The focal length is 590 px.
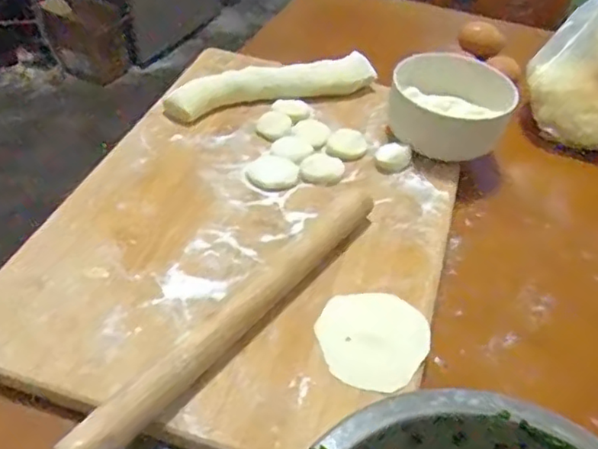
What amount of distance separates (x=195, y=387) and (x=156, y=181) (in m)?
0.194

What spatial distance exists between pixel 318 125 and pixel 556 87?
227 mm

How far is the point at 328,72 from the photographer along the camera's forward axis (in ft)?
1.896

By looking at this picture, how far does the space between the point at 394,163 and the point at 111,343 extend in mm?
273

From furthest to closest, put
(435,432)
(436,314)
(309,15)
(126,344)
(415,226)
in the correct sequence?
(309,15), (415,226), (436,314), (126,344), (435,432)

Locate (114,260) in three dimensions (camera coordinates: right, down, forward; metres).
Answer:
(-0.132, 0.026, 0.425)

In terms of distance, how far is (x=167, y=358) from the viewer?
0.344 metres

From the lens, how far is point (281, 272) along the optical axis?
39.7 centimetres

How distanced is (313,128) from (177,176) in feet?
0.436

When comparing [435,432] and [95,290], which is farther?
[95,290]

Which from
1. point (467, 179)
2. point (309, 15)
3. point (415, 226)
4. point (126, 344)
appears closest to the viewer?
point (126, 344)

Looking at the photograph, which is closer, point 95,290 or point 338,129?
point 95,290

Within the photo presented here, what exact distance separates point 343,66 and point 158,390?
0.375 m

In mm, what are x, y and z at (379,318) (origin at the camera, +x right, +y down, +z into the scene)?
(54, 63, 398)

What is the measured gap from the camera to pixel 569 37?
578mm

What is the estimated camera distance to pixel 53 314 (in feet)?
1.276

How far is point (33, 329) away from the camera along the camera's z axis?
1.242 ft

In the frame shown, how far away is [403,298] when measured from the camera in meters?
0.416

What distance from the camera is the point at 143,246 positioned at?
436 millimetres

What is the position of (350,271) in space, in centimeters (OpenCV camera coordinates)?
(3.7, 3.4, 42.9)

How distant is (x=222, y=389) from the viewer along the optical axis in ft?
1.175

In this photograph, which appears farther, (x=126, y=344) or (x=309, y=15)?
(x=309, y=15)

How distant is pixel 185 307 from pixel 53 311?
0.285 ft
